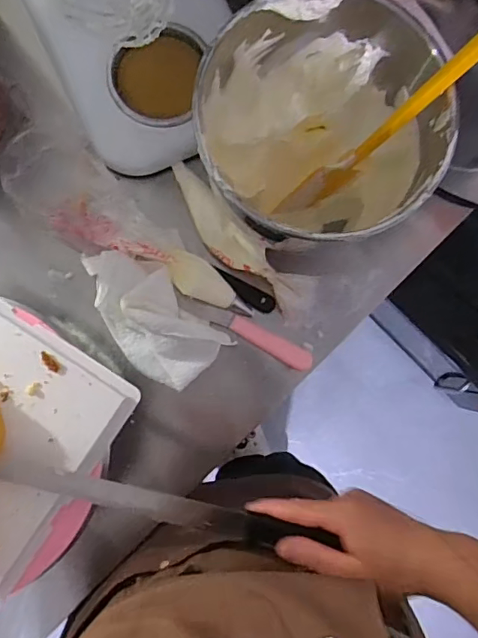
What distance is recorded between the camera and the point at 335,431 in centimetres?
133.1

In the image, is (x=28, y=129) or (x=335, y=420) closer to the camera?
(x=28, y=129)

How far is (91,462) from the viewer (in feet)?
1.592

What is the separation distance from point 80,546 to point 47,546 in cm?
18.8

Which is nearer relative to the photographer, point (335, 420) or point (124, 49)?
point (124, 49)

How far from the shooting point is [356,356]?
131.0 cm

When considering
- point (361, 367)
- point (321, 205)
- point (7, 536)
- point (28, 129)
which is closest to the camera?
point (7, 536)

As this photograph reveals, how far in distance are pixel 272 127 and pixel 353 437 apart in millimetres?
961

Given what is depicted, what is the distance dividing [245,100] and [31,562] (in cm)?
50.7

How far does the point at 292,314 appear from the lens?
60.5 cm

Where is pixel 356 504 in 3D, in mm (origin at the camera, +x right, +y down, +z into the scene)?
(93, 148, 410)

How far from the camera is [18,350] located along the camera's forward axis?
0.476 metres

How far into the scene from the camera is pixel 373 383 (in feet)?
4.357

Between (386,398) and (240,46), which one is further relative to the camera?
(386,398)

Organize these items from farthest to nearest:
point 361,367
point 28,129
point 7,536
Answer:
1. point 361,367
2. point 28,129
3. point 7,536

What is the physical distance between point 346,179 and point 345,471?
3.135ft

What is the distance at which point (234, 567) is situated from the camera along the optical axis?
0.456m

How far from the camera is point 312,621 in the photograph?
0.994 feet

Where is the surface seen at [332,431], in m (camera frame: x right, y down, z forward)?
(0.243, 0.290, 1.330)

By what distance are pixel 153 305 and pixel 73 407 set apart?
0.541 ft

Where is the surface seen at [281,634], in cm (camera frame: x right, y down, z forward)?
(2.4, 18.0, 29.6)

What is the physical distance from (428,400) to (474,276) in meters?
0.362

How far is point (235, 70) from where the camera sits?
52.1 cm
